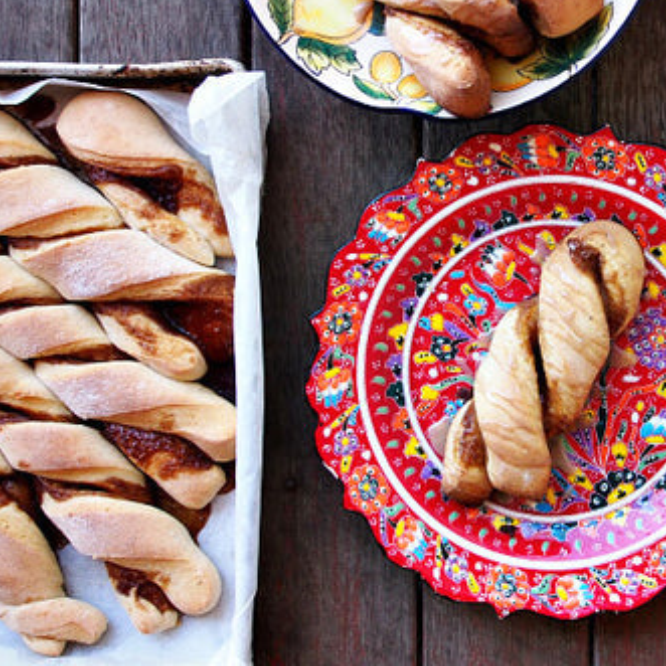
the cinnamon twist pastry at (544,365) long side: 16.0cm
